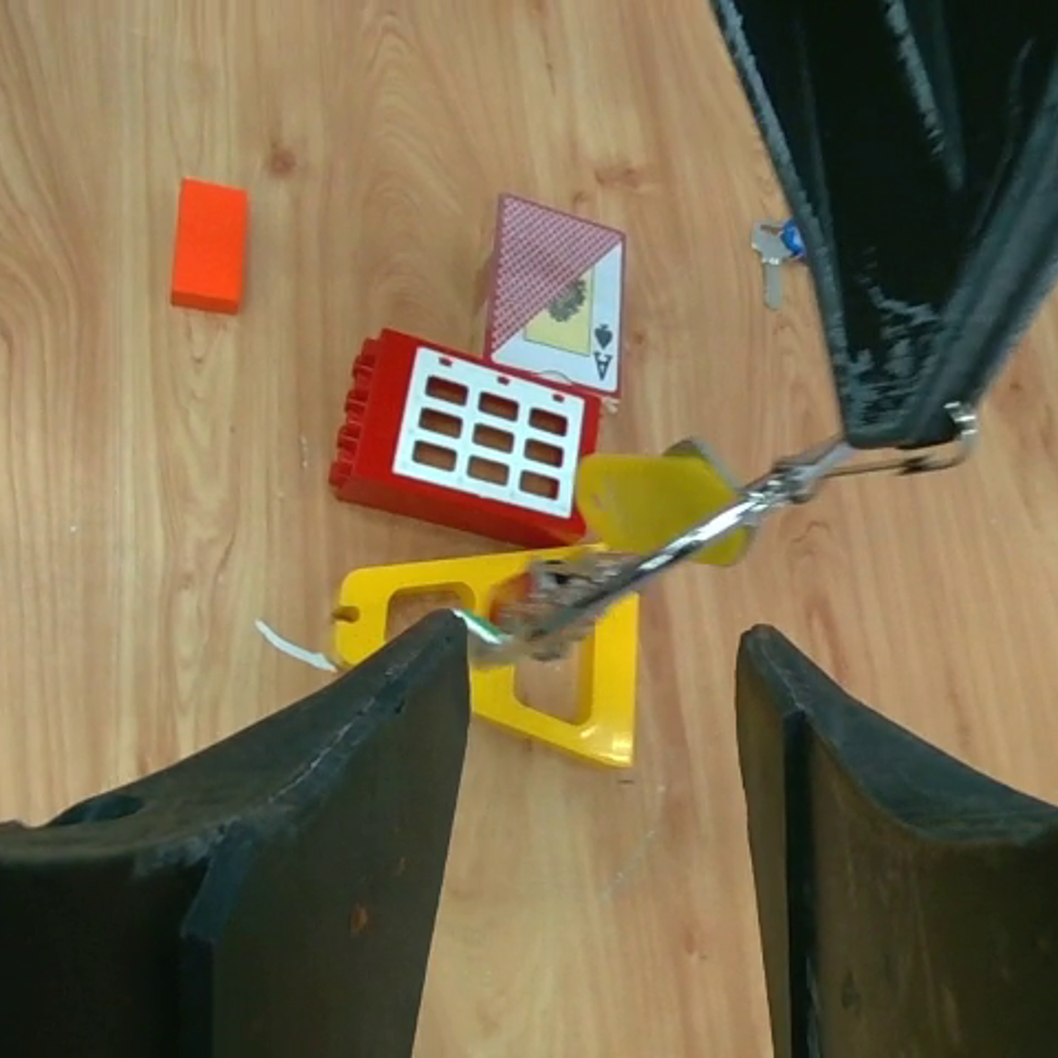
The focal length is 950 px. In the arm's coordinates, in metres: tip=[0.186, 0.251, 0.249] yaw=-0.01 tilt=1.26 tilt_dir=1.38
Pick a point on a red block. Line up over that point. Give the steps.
Red block: pixel (477, 437)
Going straight down, the gripper lands at: (309, 761)
Offset right in the picture ≈ 0.045 m
Offset up in the picture ≈ 0.125 m
Picture right, in the arm's axes = (cos(yaw), sin(yaw)) = (cos(-0.01), sin(-0.01)) = (1.000, -0.010)
Picture up, in the arm's axes = (-sin(yaw), cos(yaw)) = (0.010, 1.000)
Move = offset right · picture right + offset up · picture up = 0.045 · (1.000, -0.010) + 0.125 · (0.010, 1.000) = (0.046, 0.125) m
New position = tip + move = (0.186, 0.251) + (0.046, 0.125) = (0.232, 0.376) m
Length of the move = √(0.046² + 0.125²) = 0.133 m
Already lined up (within 0.02 m)? 0.133 ≥ 0.02, so no
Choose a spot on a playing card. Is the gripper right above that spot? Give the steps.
Playing card: pixel (556, 292)
Going straight down, the gripper lands at: (309, 761)
Offset right in the picture ≈ 0.080 m
Offset up in the picture ≈ 0.208 m
Picture right, in the arm's axes = (cos(yaw), sin(yaw)) = (cos(-0.01), sin(-0.01)) = (1.000, -0.010)
Picture up, in the arm's axes = (-sin(yaw), cos(yaw)) = (0.010, 1.000)
Move = offset right · picture right + offset up · picture up = 0.080 · (1.000, -0.010) + 0.208 · (0.010, 1.000) = (0.082, 0.207) m
New position = tip + move = (0.186, 0.251) + (0.082, 0.207) = (0.268, 0.458) m
Length of the move = √(0.082² + 0.207²) = 0.223 m
Lined up (within 0.02 m)? 0.223 ≥ 0.02, so no
